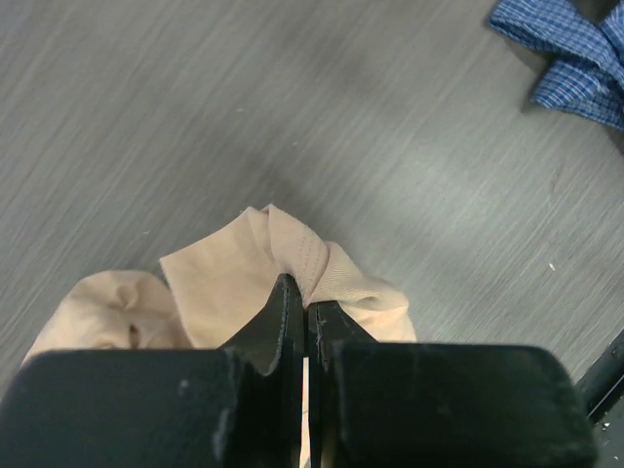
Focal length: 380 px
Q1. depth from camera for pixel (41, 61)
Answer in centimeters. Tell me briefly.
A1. Maybe 37.5 cm.

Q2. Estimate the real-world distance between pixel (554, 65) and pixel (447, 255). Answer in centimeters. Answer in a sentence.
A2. My estimate is 20.1 cm.

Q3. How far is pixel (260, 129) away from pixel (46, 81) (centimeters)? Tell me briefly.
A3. ~22.0 cm

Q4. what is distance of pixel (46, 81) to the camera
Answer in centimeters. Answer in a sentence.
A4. It's roughly 37.6 cm from the lens.

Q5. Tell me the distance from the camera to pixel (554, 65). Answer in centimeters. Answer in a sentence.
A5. I'd estimate 35.0 cm.

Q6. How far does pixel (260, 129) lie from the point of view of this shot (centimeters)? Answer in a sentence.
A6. It's 37.5 cm away.

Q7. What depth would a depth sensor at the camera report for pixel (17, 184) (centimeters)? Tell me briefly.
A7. 38.3 cm.

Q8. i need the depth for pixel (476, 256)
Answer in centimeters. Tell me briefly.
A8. Depth: 37.9 cm.

